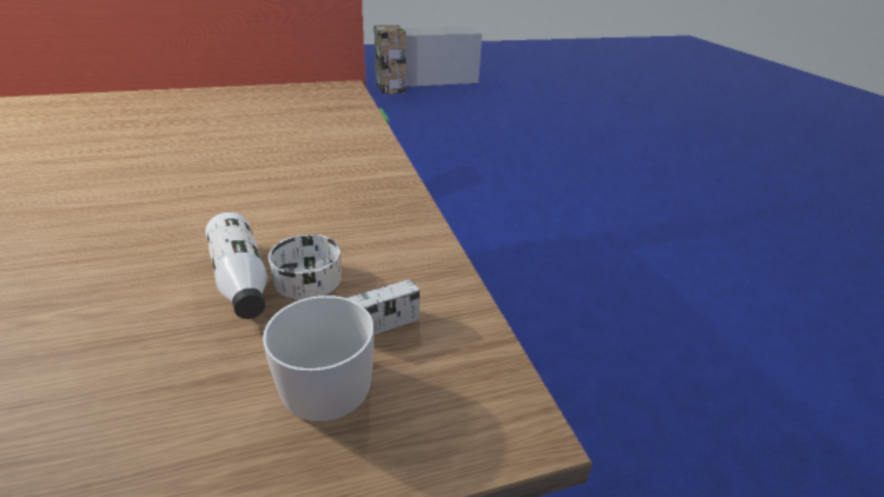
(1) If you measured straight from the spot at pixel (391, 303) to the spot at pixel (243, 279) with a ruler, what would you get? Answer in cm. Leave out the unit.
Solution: 15.4
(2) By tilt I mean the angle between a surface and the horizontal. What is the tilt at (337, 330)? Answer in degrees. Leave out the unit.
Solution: 85
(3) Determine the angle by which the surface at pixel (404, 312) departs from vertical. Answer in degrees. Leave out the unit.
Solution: 0
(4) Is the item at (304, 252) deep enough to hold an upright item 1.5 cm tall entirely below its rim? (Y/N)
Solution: Y
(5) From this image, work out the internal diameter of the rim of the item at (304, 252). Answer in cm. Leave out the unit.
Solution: 7.5
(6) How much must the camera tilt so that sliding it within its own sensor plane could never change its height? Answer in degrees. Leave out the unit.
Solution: 56
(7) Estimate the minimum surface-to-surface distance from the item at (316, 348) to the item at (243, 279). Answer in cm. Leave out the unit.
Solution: 6.6
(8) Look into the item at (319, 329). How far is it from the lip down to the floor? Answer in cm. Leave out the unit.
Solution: 6.2
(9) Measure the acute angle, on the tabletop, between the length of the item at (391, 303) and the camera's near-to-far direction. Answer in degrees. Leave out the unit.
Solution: 59
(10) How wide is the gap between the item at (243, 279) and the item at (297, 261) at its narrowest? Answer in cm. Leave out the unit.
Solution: 0.6
